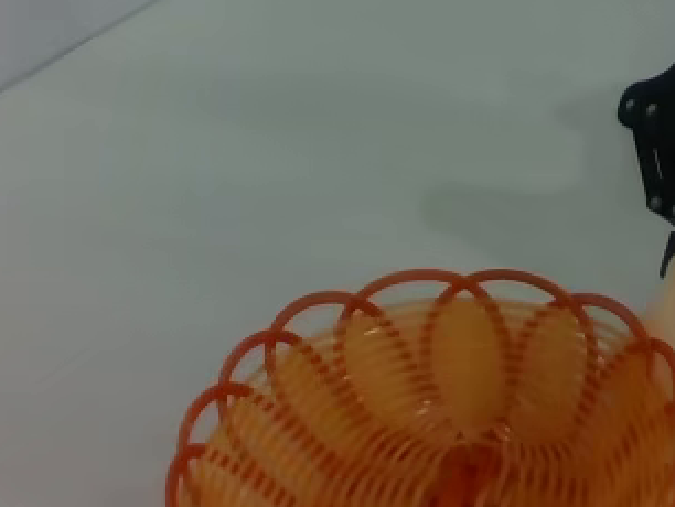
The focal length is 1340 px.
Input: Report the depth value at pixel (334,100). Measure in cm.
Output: ~71.3 centimetres
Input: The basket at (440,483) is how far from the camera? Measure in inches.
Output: ~15.7 inches
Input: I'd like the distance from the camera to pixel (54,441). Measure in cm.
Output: ~44.3 centimetres
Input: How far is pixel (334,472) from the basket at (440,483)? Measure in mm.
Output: ~31 millimetres
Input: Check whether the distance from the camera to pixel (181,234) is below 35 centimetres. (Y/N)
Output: N
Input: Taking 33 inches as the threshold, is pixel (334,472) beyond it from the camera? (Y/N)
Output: N
